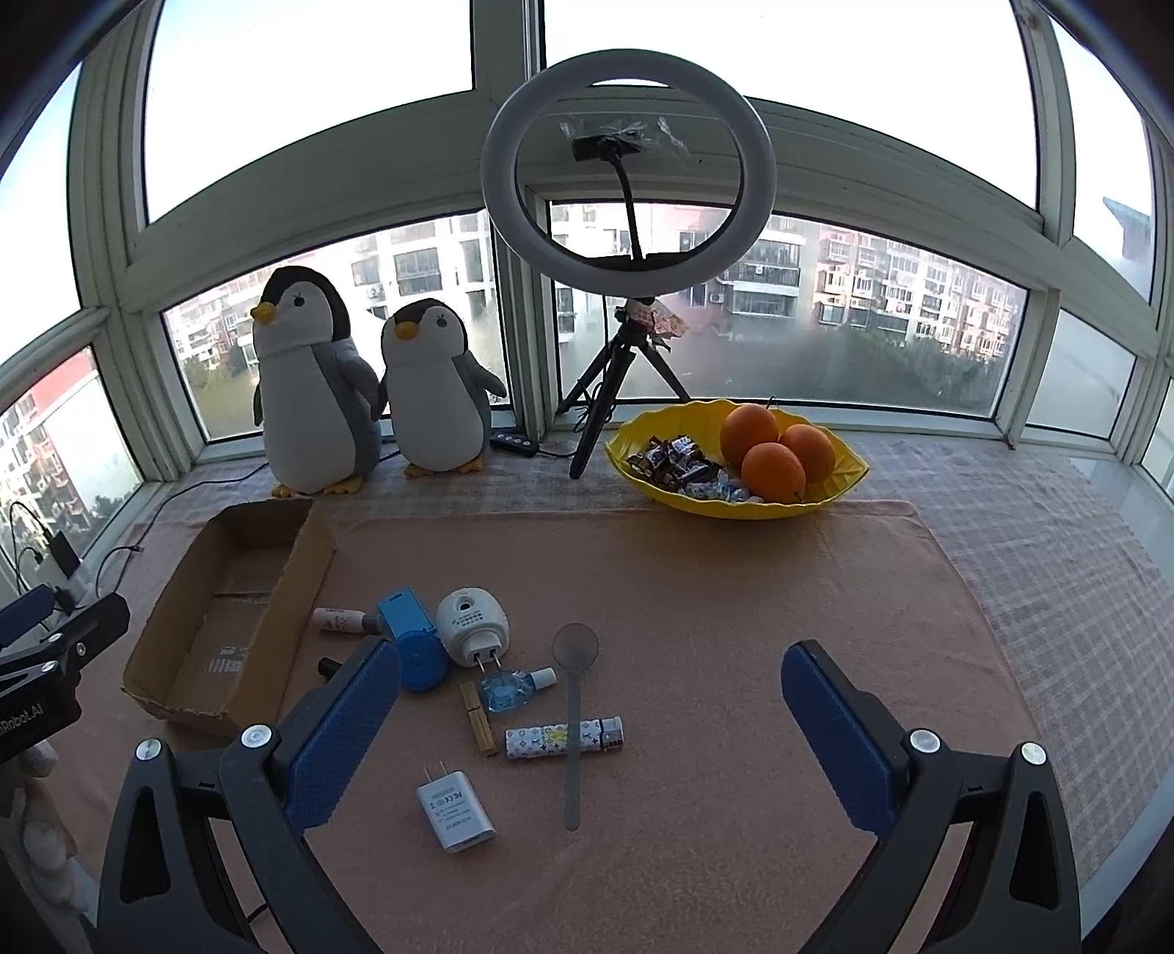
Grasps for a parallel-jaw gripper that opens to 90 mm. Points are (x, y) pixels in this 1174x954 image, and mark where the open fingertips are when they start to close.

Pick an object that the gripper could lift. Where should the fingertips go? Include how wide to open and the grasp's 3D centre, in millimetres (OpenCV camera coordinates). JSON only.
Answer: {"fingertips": [[539, 654], [613, 647]], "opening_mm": 60, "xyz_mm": [-10, 111, 350]}

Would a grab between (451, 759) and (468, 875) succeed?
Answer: Yes

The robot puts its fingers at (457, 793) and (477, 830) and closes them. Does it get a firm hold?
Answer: No

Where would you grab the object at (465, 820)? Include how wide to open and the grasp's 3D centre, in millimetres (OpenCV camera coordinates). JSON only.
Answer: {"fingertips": [[422, 829], [497, 798]], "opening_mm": 57, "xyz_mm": [-85, 199, 242]}

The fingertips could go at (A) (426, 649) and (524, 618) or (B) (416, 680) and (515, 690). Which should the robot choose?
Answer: A

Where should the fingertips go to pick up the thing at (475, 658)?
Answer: [[431, 651], [519, 620]]

